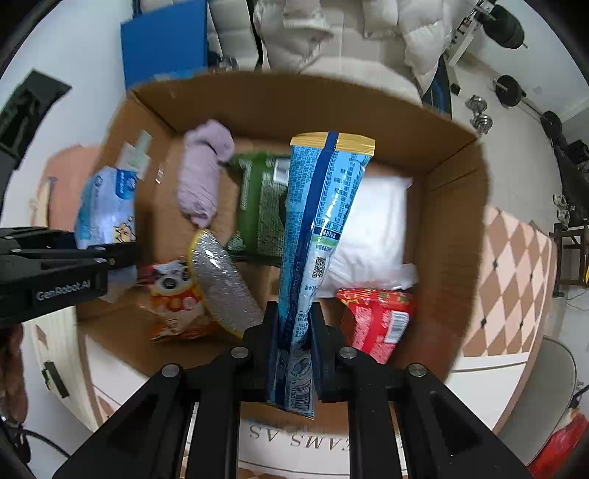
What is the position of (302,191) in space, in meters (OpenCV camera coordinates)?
(0.003, -0.023, 0.088)

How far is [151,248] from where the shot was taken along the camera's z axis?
0.247 m

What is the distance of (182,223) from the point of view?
246mm

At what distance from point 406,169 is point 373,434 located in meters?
0.257

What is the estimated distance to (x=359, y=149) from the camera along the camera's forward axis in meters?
0.084

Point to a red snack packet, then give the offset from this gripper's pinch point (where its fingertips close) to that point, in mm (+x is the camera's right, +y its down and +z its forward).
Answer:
(379, 321), offset (77, 29, 58)

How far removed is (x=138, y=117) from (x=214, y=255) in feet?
0.604

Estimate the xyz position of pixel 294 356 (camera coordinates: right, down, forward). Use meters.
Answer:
(0.000, 0.051, 0.100)

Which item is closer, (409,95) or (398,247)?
(398,247)

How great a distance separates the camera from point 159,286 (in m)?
0.194

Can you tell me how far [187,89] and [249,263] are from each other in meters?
0.194

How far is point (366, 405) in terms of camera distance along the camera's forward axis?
0.159 ft

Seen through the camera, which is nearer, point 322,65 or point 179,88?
point 179,88

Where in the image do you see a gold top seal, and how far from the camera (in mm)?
(354, 144), 84 mm

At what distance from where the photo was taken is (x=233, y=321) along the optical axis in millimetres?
208

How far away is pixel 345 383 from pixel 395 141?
207mm

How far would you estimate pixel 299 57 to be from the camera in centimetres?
54.0

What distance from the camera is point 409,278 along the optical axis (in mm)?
197

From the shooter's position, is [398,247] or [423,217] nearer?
[398,247]
